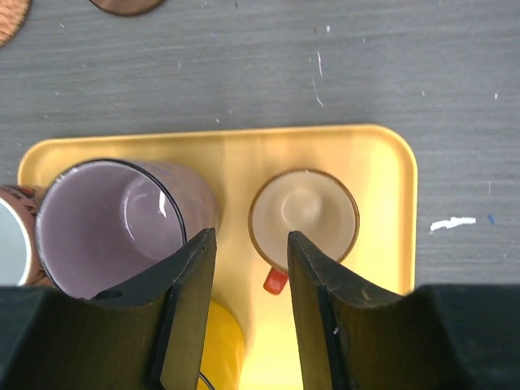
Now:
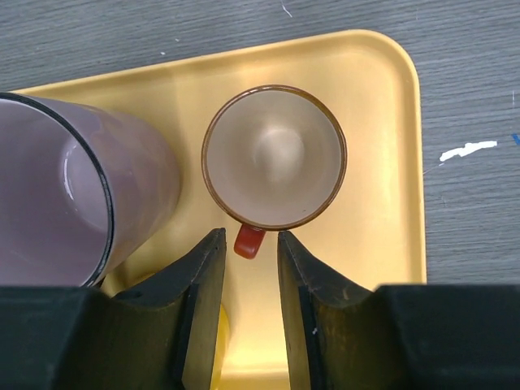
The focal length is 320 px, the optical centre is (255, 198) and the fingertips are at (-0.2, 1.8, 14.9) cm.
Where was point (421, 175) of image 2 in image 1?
[414, 240]
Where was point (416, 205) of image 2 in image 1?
[409, 263]
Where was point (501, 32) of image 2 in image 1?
[482, 136]
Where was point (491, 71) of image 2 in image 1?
[474, 165]
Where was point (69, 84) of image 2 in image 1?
[140, 137]
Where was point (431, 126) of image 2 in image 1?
[425, 201]
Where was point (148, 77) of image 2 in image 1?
[205, 139]
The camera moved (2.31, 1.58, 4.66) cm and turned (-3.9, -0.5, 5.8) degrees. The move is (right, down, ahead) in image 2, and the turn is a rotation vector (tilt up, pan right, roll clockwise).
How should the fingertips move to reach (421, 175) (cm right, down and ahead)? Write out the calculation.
Same point in image 1: (414, 240)
Lens distortion: small
Corrected for the turn = (414, 240) rotated by (3.9, 0.5, -5.8) degrees = (419, 202)
Parallax in y = 202 − 175 = 27 px
Pixels from centre = 202 − 198 = 4 px
Depth = (focal length × move down − pixels from centre × move ahead) ÷ parallax = (320 × 1.58 − 4 × 4.66) ÷ 27 = (505.6 − 18.64) ÷ 27 = 486.96 ÷ 27 = 18.0 cm
Right of the camera = (x − centre x) × depth ÷ focal length = (421 − 255) × 18.0 ÷ 320 = 9.3 cm
Down from the camera = (y − centre y) × depth ÷ focal length = (175 − 198) × 18.0 ÷ 320 = -1.3 cm
From the fingertips = (right, down, depth) − fingertips = (9.3, -1.3, 18.0) − (-0.2, 1.8, 14.9) = (9.5, -3.1, 3.1) cm
Is that point where the fingertips would close? no
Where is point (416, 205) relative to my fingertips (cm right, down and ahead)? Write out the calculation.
Same point in image 1: (409, 263)
Lens distortion: small
Corrected for the turn = (409, 263) rotated by (3.9, 0.5, -5.8) degrees = (416, 225)
Parallax in y = 225 − 205 = 20 px
Pixels from centre = 225 − 198 = 27 px
Depth = (focal length × move down − pixels from centre × move ahead) ÷ parallax = (320 × 1.58 − 27 × 4.66) ÷ 20 = (505.6 − 125.82) ÷ 20 = 379.78 ÷ 20 = 19.0 cm
Right of the camera = (x − centre x) × depth ÷ focal length = (416 − 255) × 19.0 ÷ 320 = 9.6 cm
Down from the camera = (y − centre y) × depth ÷ focal length = (205 − 198) × 19.0 ÷ 320 = 0.4 cm
From the fingertips = (right, down, depth) − fingertips = (9.6, 0.4, 19.0) − (-0.2, 1.8, 14.9) = (9.8, -1.4, 4.1) cm
Is that point where the fingertips would close? no
